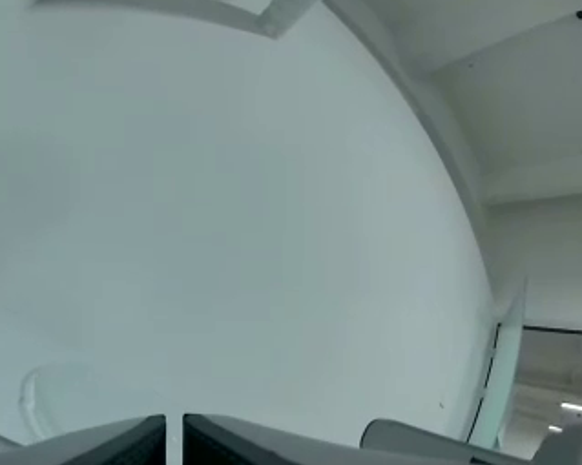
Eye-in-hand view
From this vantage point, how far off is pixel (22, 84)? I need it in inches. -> Roughly 13.4 inches.
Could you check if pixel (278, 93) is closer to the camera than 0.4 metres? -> No
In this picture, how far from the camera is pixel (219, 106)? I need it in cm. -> It's 63.0 centimetres away.
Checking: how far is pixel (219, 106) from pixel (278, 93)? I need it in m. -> Roughly 0.214 metres.
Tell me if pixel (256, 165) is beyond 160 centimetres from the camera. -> No
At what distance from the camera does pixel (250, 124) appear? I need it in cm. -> Looks like 67.8 centimetres.
